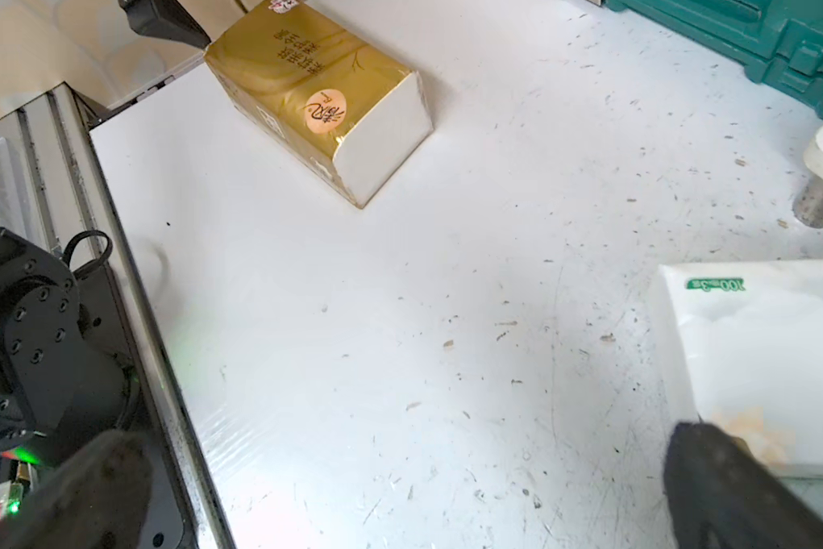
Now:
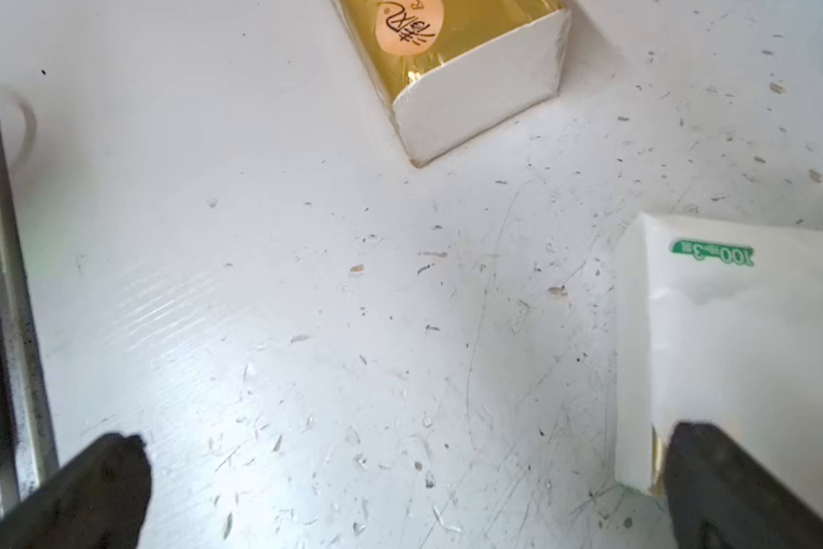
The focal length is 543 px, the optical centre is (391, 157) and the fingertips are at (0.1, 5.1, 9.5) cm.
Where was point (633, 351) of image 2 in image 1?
[674, 372]
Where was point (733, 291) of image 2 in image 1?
[734, 309]
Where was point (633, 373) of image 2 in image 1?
[677, 390]
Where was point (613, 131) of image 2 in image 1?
[626, 210]
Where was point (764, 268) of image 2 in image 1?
[753, 291]
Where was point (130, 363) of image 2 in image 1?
[279, 446]
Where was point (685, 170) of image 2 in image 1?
[686, 232]
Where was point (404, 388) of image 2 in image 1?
[503, 432]
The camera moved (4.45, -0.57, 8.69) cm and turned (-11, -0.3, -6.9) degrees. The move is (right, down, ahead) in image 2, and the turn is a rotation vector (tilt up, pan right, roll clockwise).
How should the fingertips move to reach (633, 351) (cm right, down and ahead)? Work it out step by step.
Same point in image 1: (674, 372)
Lens distortion: small, but non-square pixels can throw off triangulation
Depth by eye ≈ 20.4 cm
Right of the camera ≈ 9.1 cm
Down from the camera ≈ 6.8 cm
From the fingertips = (right, down, depth) - fingertips = (9.1, 6.8, 20.4) - (0.1, 5.1, 9.5) = (9.0, 1.7, 10.9) cm
Between the fingers? no
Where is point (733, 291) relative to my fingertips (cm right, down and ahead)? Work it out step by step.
Same point in image 1: (734, 309)
Lens distortion: small, but non-square pixels can throw off triangulation
Depth by eye ≈ 18.8 cm
Right of the camera ≈ 11.8 cm
Down from the camera ≈ 4.3 cm
From the fingertips = (right, down, depth) - fingertips = (11.8, 4.3, 18.8) - (0.1, 5.1, 9.5) = (11.7, -0.8, 9.3) cm
Between the fingers? no
